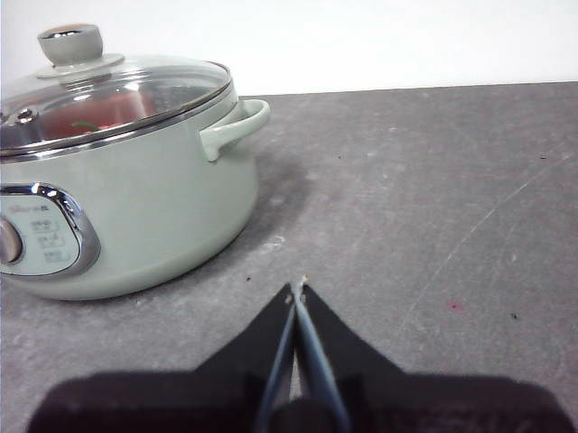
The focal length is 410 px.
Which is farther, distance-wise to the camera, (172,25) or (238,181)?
(172,25)

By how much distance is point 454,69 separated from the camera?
0.694 metres

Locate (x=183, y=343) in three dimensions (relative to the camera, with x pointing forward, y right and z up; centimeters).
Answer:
(28.5, -7.8, -9.0)

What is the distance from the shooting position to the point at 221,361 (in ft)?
0.271

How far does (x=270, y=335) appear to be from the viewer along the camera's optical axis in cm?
9.3

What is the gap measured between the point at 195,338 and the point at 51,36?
252 mm

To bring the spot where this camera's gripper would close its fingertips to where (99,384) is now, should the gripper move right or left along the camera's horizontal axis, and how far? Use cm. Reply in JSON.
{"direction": "left", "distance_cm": 2.6}

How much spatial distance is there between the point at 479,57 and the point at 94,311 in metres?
0.668

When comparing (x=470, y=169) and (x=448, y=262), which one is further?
(x=470, y=169)

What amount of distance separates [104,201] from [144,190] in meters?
0.026

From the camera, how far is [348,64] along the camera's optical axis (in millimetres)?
738

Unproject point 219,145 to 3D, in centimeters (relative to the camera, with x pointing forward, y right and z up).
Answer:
(30.1, -5.7, 5.2)

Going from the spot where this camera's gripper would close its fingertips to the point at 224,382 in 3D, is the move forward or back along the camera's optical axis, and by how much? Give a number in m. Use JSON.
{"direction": "back", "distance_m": 0.078}

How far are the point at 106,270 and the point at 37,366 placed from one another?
0.079 meters

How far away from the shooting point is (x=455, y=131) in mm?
540

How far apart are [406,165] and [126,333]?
0.340m

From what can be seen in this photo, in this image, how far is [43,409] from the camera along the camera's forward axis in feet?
0.171

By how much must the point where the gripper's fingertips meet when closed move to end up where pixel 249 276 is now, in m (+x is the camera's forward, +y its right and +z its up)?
(0.204, -0.039, -0.025)

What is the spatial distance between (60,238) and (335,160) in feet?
1.076

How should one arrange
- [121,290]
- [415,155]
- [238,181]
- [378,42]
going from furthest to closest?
1. [378,42]
2. [415,155]
3. [238,181]
4. [121,290]

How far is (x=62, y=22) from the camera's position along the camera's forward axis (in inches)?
31.94

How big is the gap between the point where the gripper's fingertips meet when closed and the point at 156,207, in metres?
0.186

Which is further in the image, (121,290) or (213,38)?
(213,38)

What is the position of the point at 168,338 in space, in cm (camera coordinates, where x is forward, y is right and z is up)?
(29.0, -9.1, -8.8)

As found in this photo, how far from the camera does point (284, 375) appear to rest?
106 millimetres

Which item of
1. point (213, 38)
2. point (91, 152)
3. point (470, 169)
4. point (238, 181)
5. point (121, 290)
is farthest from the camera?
point (213, 38)

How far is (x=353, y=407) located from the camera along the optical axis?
0.063 meters
